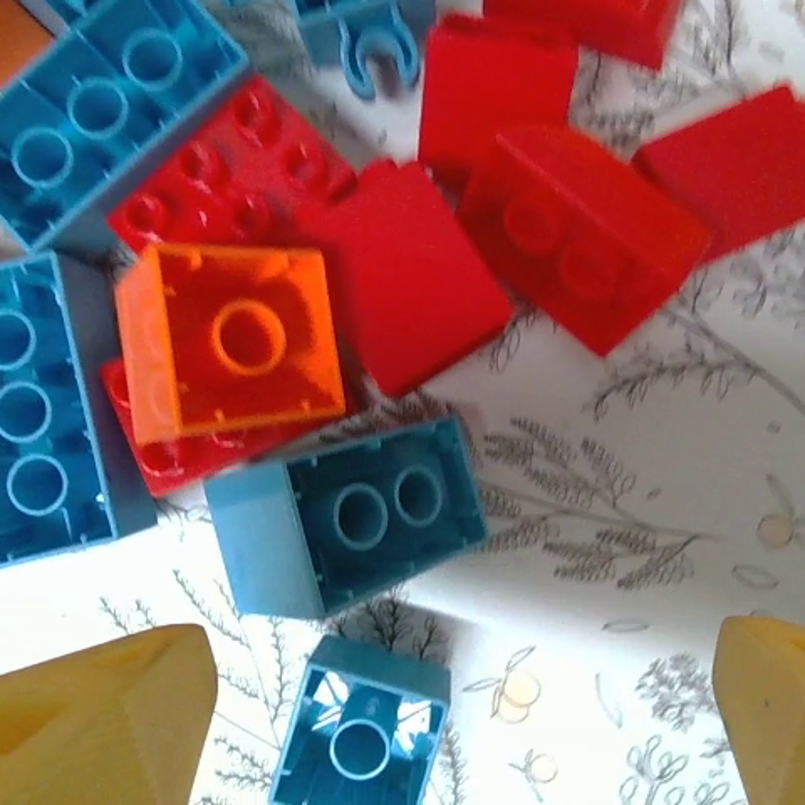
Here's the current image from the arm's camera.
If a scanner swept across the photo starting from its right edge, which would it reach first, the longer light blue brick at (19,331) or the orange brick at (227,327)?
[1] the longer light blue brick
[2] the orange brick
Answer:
[2]
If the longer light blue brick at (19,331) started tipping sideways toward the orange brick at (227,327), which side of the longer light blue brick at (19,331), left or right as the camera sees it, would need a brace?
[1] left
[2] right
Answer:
[2]
